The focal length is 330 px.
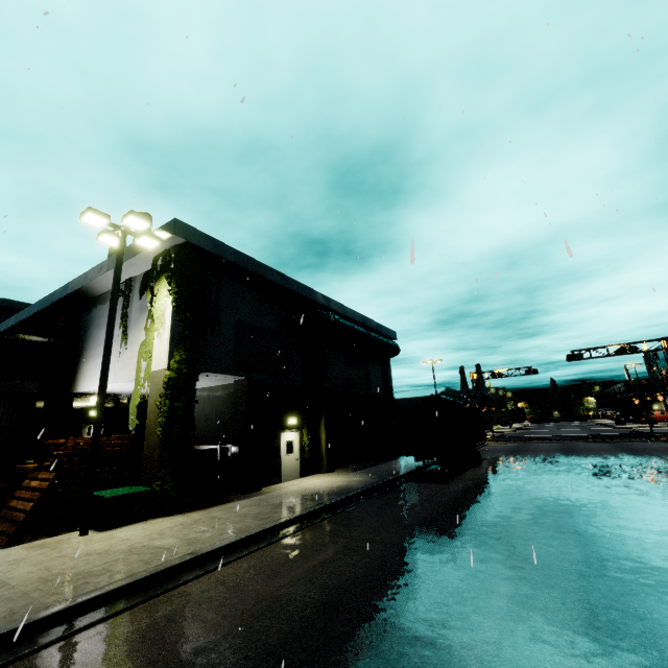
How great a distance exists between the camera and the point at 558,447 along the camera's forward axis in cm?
2961

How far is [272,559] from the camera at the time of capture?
7.62 metres

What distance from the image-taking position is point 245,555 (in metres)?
7.91

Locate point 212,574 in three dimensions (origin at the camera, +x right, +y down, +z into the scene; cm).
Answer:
(-255, 505, 701)

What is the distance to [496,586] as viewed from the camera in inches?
232

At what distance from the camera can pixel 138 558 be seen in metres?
7.38

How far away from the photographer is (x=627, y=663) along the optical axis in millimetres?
3928

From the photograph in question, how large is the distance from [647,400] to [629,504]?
124 feet

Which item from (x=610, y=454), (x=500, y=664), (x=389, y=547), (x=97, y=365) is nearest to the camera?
(x=500, y=664)

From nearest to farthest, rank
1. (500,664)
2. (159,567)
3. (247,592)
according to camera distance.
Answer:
(500,664) → (247,592) → (159,567)

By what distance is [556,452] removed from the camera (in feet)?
84.3

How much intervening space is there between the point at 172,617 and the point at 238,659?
1794 millimetres

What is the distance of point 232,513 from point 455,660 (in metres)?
8.70

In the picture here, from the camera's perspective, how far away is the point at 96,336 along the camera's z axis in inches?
663

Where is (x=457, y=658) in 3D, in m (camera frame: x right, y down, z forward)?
(1.54, 4.04, 4.16)

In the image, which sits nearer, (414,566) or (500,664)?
(500,664)

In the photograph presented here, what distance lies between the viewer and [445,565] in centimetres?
685

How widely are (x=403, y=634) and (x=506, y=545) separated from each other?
4327 mm

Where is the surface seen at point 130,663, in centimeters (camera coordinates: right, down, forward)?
(-267, 434, 440)

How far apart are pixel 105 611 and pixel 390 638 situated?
187 inches

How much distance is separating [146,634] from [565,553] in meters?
8.00

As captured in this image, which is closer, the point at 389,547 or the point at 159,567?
the point at 159,567
